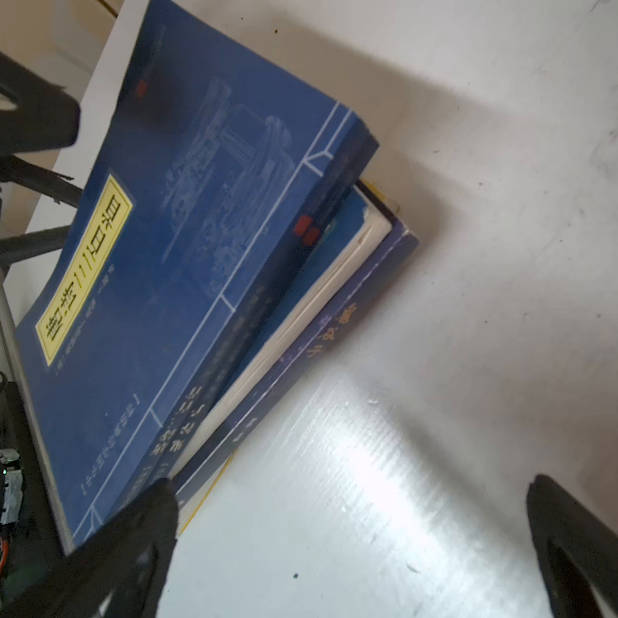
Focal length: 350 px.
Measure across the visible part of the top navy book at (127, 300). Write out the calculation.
Real span ≈ 20.6 cm
Edge pixels: (43, 441), (270, 63)
Span in the image = √((270 - 43)² + (441 - 63)²) = 441 px
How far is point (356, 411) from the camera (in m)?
0.15
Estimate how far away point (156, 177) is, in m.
0.16
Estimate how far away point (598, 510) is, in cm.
10.5
